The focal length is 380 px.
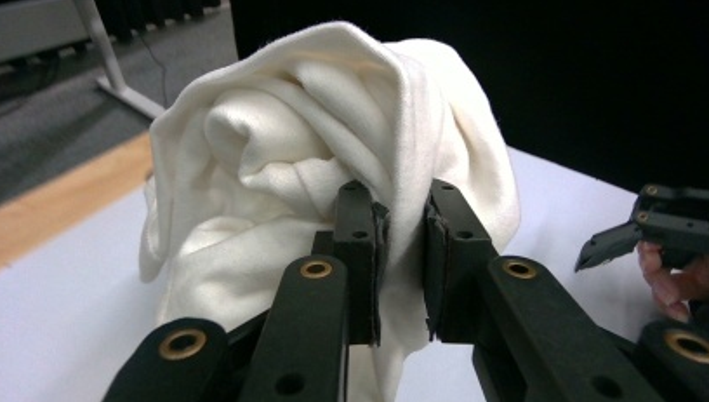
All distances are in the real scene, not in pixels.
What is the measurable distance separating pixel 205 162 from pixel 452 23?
2.496 feet

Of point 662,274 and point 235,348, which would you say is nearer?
point 235,348

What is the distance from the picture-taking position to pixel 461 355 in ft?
0.871

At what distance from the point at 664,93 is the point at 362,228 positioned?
28.22 inches

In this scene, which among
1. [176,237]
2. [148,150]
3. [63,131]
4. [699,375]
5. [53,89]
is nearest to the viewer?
[699,375]

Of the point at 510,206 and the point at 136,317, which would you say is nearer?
the point at 510,206

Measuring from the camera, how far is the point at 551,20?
634 millimetres

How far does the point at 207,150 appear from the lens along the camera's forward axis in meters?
0.128

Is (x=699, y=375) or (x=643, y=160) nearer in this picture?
(x=699, y=375)

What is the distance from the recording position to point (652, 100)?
1.950ft

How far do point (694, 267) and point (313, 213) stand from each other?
0.268 m

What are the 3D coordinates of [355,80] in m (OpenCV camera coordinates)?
(0.000, -0.031, 0.097)

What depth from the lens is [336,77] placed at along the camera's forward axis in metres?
0.097

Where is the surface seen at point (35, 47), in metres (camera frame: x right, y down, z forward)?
(-1.104, -0.530, 1.300)

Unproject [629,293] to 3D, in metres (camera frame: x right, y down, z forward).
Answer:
(0.233, 0.078, 0.314)

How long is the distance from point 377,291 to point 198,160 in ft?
0.263

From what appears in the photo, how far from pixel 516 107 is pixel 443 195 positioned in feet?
2.447

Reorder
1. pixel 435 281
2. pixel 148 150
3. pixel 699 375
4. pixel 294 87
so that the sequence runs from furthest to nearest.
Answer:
pixel 148 150
pixel 294 87
pixel 435 281
pixel 699 375

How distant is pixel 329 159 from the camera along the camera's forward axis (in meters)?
0.116

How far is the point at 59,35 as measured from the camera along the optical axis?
1331mm

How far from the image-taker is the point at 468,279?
7.6 centimetres

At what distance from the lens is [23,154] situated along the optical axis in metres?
1.273

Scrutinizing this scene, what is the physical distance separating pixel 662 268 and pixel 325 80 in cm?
27.0
